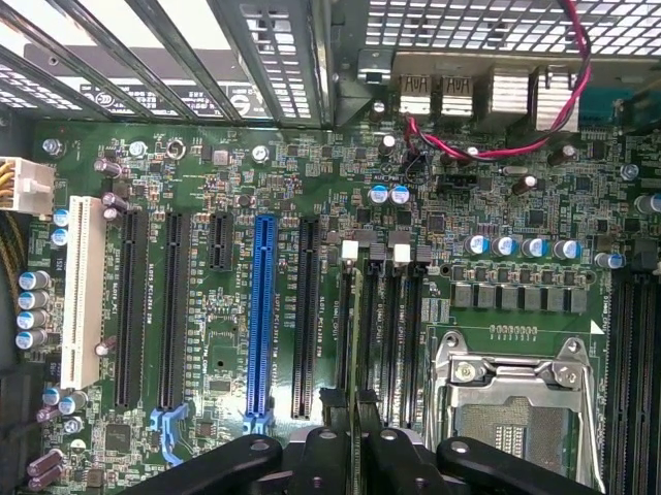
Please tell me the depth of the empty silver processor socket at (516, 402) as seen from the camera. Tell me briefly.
It's 18 cm away.

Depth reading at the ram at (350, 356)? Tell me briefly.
It's 18 cm away.

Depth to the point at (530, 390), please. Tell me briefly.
Estimated at 18 cm.

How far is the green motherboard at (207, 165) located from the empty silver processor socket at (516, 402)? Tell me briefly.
Approximately 18 cm.

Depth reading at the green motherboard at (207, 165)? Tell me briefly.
I'd estimate 19 cm.

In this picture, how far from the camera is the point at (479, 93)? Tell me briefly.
17 cm, roughly.

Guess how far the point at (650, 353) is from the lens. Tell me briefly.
18 cm from the camera.

